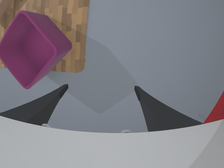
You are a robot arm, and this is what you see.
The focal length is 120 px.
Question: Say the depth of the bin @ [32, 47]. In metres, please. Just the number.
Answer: 0.211

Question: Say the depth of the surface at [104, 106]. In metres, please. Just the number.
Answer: 0.275

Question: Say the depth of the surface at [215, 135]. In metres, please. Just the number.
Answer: 0.032

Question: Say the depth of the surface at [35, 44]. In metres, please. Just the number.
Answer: 0.209

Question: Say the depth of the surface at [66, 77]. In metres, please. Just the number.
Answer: 0.245

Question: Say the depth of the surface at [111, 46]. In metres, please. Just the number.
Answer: 0.222

